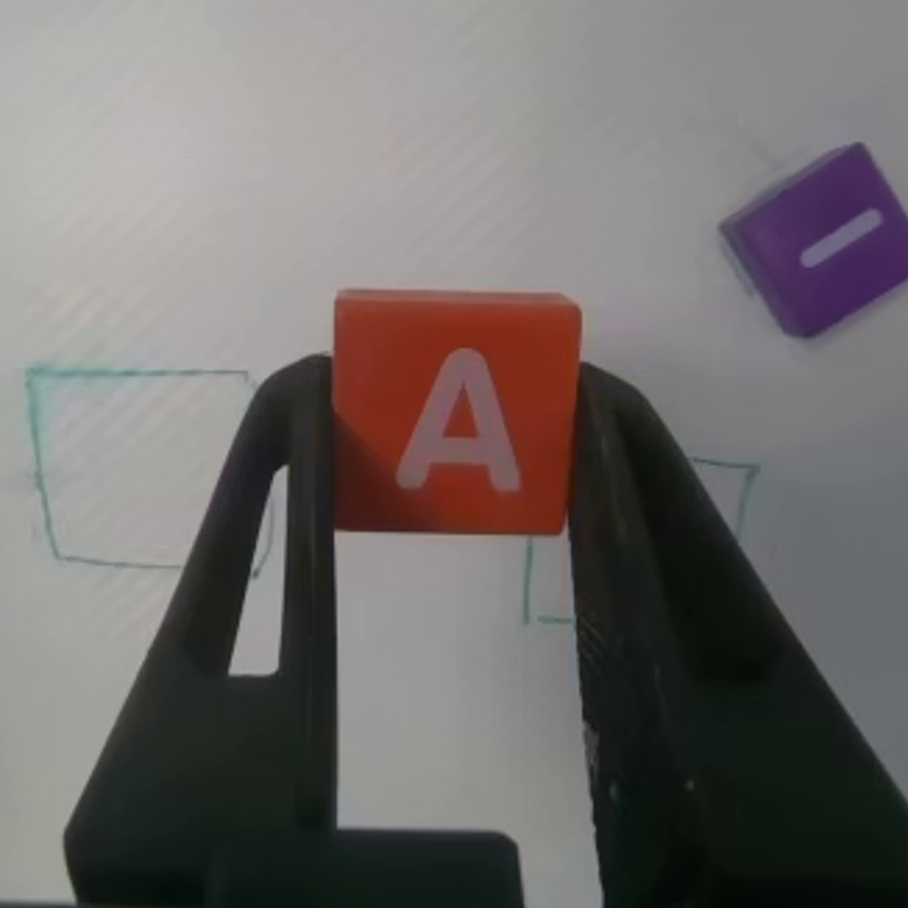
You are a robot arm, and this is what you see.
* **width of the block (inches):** 1.2
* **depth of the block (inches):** 4.4
